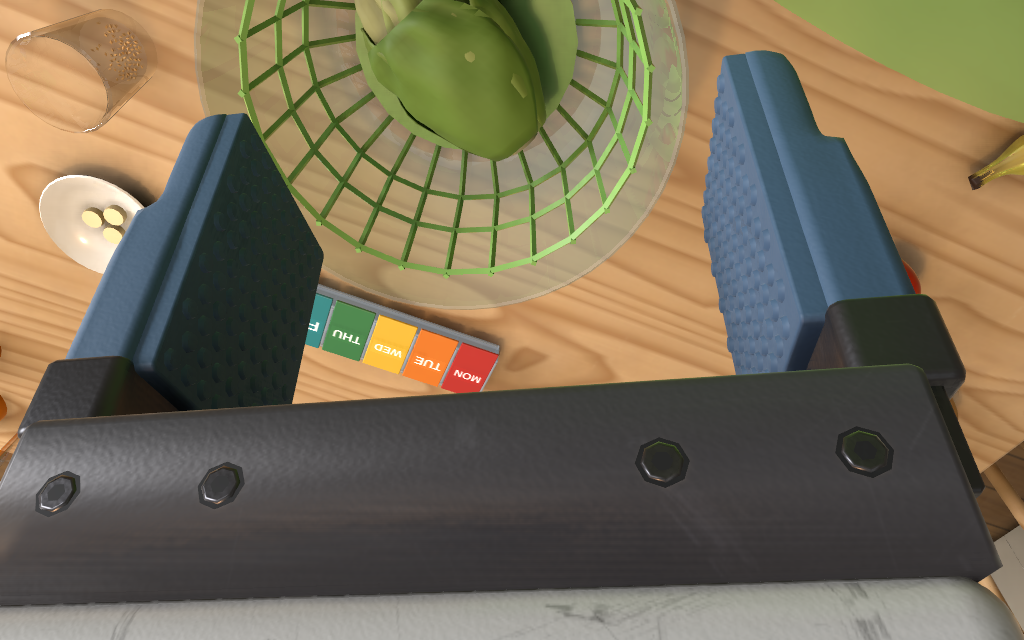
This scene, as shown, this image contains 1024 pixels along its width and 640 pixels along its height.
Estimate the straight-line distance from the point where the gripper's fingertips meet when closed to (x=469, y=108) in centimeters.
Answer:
27.3

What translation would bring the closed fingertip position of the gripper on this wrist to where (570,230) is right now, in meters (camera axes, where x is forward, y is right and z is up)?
(0.270, 0.038, 0.024)

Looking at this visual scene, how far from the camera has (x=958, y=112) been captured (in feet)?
1.485

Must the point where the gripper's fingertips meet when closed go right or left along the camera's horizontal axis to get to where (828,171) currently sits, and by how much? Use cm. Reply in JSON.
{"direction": "right", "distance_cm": 4.5}

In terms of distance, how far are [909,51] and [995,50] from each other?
52 millimetres

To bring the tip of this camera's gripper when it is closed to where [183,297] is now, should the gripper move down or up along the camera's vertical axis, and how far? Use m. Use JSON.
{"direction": "down", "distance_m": 0.025}

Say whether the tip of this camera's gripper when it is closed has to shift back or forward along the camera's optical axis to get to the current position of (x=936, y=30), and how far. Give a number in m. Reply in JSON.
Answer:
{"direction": "forward", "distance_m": 0.029}

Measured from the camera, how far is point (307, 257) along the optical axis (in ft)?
0.453

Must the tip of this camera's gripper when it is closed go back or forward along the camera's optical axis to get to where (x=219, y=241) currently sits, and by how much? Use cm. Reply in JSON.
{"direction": "back", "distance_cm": 2.3}

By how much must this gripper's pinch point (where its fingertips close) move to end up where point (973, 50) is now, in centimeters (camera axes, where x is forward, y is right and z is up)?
(2.5, 10.7, 3.2)

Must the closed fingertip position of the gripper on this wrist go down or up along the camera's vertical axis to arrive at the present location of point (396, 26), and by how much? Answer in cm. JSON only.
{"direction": "up", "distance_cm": 12.8}

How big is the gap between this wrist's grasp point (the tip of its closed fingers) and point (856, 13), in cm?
13.2

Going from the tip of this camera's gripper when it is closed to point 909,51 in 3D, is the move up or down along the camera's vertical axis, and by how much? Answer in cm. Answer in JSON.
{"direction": "up", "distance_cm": 4.7}

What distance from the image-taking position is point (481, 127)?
39.4 centimetres

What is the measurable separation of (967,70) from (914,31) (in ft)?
0.054

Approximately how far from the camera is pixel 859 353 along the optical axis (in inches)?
2.86

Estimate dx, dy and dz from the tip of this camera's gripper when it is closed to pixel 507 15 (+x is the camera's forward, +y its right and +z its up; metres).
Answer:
(0.268, 0.001, 0.148)

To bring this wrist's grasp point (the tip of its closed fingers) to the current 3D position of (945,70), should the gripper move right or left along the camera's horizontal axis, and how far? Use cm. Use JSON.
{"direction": "right", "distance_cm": 12.0}

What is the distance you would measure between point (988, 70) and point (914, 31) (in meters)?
0.021

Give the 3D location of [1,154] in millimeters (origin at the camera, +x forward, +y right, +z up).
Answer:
(509, -380, 123)
